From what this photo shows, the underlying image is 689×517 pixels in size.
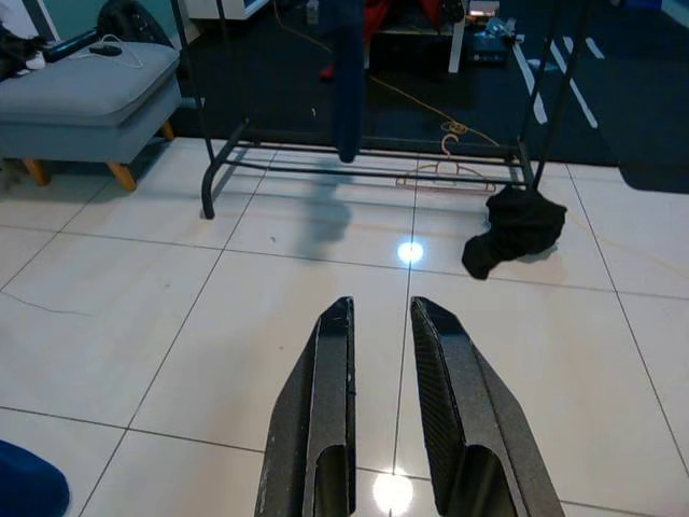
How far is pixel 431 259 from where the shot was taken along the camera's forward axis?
118.0 cm

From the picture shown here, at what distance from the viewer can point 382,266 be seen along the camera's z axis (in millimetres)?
1167

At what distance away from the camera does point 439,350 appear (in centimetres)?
8.5

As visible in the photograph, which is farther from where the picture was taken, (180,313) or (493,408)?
(180,313)

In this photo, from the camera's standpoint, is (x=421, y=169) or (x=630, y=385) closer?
(x=630, y=385)

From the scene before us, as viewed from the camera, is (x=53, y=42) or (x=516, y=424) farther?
(x=53, y=42)

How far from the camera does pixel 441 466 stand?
77 millimetres

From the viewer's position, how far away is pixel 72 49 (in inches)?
56.39

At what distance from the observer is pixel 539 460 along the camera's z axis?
0.07 m

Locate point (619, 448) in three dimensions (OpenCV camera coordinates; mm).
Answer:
(517, 369, 808)

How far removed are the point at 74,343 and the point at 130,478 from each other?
38.8 centimetres

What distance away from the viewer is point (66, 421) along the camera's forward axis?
89.5 cm

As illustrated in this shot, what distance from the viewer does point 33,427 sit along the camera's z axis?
0.89 meters

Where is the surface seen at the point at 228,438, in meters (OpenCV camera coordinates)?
(-0.225, 0.369, 0.853)

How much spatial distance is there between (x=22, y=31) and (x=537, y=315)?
1772 mm

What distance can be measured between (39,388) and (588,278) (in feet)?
4.33

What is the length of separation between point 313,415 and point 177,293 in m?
1.15

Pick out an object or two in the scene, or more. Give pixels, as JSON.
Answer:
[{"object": "pale hanger", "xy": [464, 173]}]
